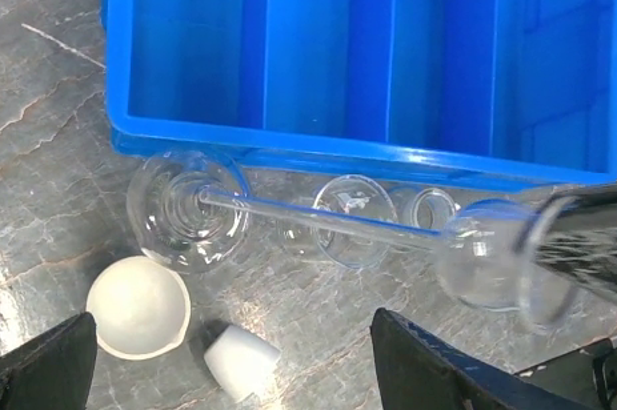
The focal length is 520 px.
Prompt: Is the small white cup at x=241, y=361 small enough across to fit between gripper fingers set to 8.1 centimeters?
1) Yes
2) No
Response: 1

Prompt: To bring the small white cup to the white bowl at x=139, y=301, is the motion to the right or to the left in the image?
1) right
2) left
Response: 2

